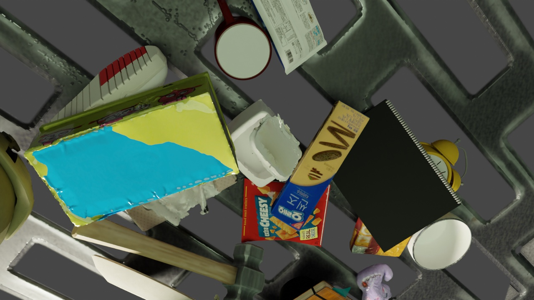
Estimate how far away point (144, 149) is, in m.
0.435
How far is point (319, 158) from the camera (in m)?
0.571
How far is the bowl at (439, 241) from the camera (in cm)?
71.7
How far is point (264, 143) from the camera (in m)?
0.513
